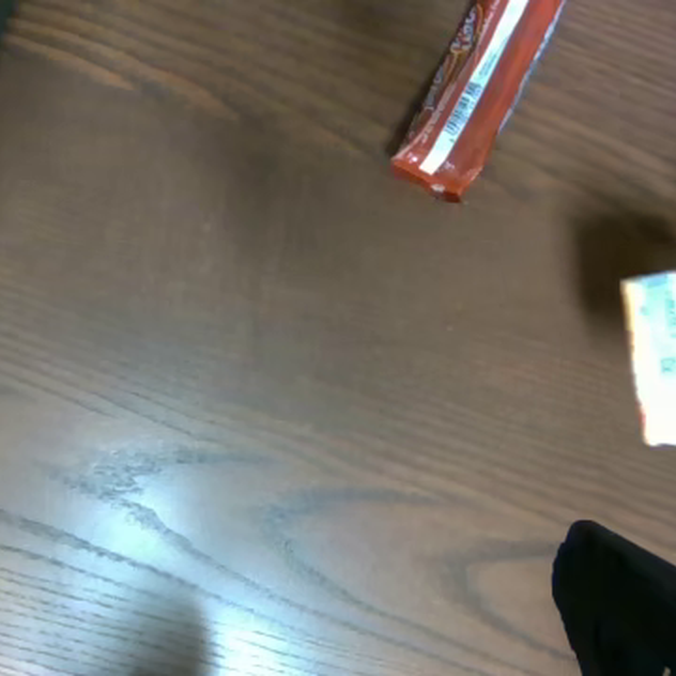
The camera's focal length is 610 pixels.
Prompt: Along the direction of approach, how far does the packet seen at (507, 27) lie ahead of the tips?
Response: 29.3 centimeters

